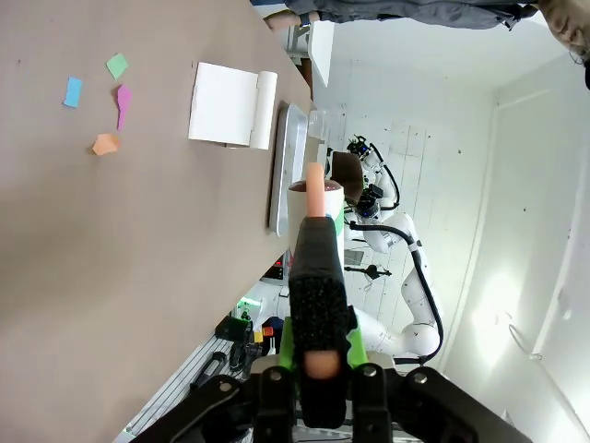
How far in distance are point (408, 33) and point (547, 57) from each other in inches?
51.62

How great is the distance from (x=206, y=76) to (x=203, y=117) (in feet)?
0.18

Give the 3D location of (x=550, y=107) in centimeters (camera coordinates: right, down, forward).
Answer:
(214.5, -99.7, 209.0)

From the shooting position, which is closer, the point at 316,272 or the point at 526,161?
the point at 316,272

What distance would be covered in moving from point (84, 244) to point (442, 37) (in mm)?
3220

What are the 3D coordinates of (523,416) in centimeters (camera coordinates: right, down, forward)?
(172.4, 143.7, 180.4)

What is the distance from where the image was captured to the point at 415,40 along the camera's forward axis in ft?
8.93

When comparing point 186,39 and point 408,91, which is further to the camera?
point 408,91

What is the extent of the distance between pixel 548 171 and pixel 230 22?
2.77 m

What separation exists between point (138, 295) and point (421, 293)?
0.96m

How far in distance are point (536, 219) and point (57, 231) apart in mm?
3062

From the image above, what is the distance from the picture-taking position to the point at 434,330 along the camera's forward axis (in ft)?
3.34

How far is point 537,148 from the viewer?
7.678 ft

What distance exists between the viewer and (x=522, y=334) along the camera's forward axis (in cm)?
219.9

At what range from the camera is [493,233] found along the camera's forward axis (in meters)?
3.15

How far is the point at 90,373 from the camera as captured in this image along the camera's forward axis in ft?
0.85

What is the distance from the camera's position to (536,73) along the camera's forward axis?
228.9 centimetres

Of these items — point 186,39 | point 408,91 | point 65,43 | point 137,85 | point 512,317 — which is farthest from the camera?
point 408,91

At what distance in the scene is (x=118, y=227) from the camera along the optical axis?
0.29 m

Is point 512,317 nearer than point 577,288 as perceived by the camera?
No

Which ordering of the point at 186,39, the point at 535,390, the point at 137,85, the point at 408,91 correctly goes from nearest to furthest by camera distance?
the point at 137,85 → the point at 186,39 → the point at 535,390 → the point at 408,91

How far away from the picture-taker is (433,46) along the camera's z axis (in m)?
2.72

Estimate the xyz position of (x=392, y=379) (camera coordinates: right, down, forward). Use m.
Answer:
(0.032, 0.050, 0.099)
